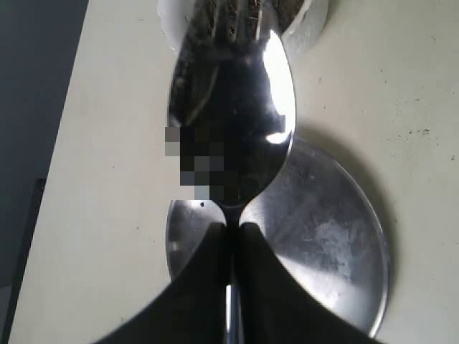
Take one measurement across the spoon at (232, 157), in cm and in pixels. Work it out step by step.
Real size ≈ 5.8 cm
Edges: (232, 37), (232, 232)
Size in the image = 232 - 37 = 195 px
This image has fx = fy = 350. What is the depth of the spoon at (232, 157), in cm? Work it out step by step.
Distance = focal length · real size / size in the image = 350 · 5.8 / 195 = 10.4 cm
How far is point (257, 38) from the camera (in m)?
0.103
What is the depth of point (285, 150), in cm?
10.8
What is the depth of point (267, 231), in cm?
30.3
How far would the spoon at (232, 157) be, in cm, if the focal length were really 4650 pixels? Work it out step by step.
Distance = focal length · real size / size in the image = 4650 · 5.8 / 195 = 138.3 cm
